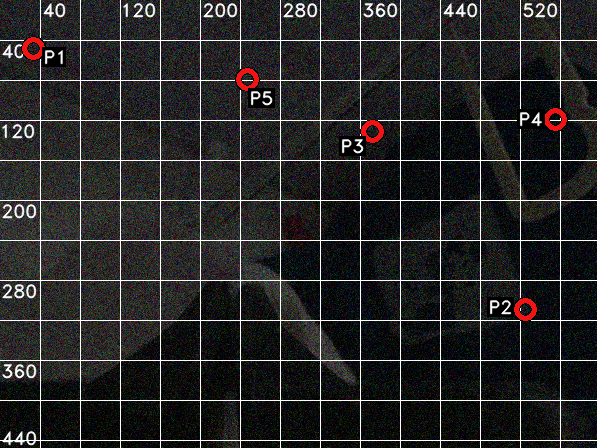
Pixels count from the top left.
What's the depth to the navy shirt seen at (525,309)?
59.7 cm

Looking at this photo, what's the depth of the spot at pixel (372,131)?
80.6 cm

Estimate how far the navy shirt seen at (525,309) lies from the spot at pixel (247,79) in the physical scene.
42.9 cm

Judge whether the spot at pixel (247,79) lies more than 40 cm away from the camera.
yep

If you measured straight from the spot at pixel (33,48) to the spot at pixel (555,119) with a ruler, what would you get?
60.5 cm

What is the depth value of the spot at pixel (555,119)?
62.8 cm

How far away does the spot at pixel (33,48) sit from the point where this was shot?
60.0 cm

